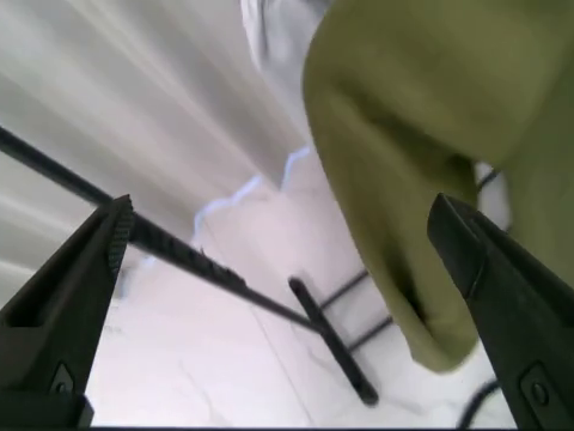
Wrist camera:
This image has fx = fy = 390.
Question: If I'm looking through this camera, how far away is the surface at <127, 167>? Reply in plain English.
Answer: Relative to the camera, the surface at <127, 167> sits at a depth of 1.110 meters.

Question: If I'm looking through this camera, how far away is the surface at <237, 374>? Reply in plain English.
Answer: Relative to the camera, the surface at <237, 374> sits at a depth of 1.135 meters.

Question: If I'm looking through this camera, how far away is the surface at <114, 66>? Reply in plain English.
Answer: Relative to the camera, the surface at <114, 66> sits at a depth of 0.912 meters.

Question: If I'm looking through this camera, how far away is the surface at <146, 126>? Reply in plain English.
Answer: Relative to the camera, the surface at <146, 126> sits at a depth of 1.057 meters.

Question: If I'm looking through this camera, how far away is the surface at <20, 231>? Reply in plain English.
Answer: Relative to the camera, the surface at <20, 231> sits at a depth of 1.038 meters.

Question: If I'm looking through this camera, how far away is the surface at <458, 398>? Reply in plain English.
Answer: Relative to the camera, the surface at <458, 398> sits at a depth of 0.902 meters.

